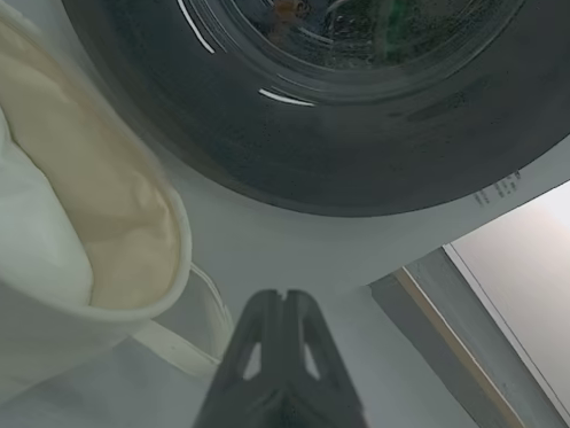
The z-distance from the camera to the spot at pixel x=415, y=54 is 0.503 metres.
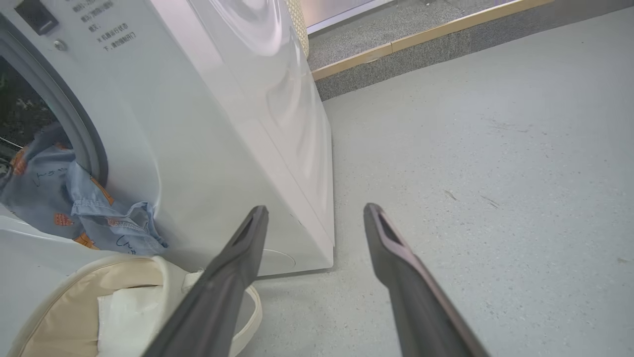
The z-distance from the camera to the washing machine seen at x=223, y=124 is 0.216 metres.
